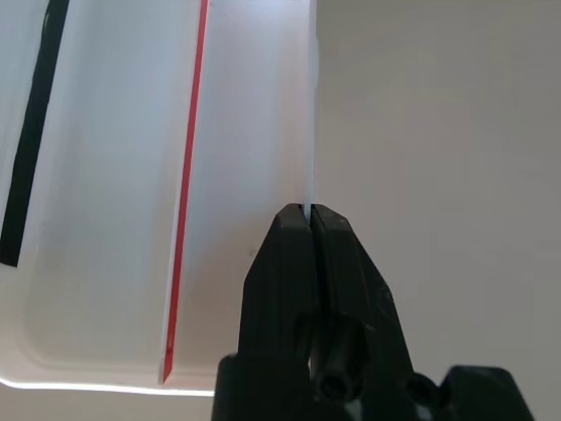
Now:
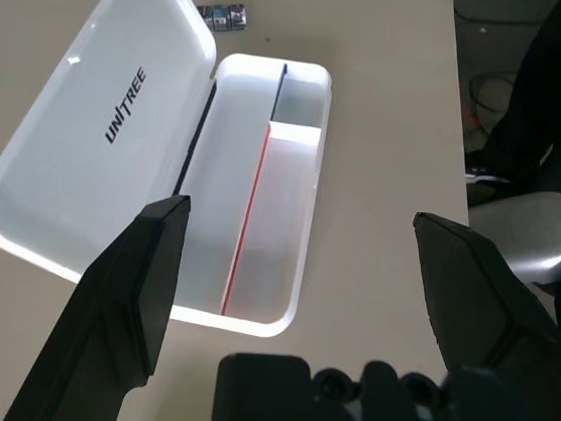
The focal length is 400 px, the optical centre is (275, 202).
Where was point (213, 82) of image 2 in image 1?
out of view
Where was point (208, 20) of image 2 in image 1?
out of view
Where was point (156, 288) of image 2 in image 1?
on the gripper
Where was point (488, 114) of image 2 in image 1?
out of view
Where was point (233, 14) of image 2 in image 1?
out of view
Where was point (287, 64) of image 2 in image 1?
out of view
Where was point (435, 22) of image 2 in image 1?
out of view
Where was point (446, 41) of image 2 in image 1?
out of view
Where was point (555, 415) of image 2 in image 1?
on the gripper
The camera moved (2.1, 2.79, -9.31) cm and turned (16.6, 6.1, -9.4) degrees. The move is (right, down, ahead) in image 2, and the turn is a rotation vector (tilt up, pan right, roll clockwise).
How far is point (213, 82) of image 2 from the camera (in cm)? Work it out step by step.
In image 1: out of view, so can't triangulate
Depth by eye: about 29.7 cm
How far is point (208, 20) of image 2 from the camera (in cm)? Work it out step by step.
In image 1: out of view, so can't triangulate
Depth by eye: about 33.4 cm
